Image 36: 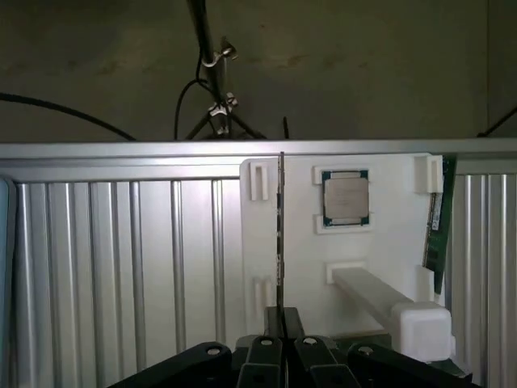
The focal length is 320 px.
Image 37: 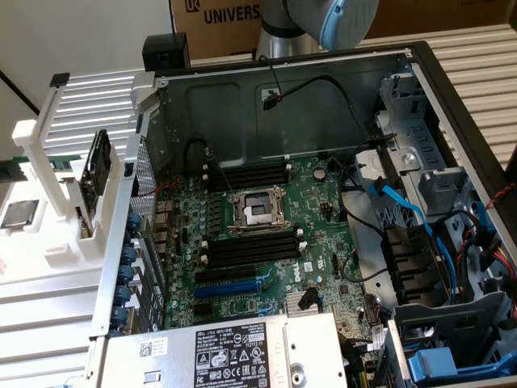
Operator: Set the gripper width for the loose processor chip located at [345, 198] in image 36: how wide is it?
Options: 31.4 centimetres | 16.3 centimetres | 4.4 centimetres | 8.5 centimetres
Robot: 4.4 centimetres
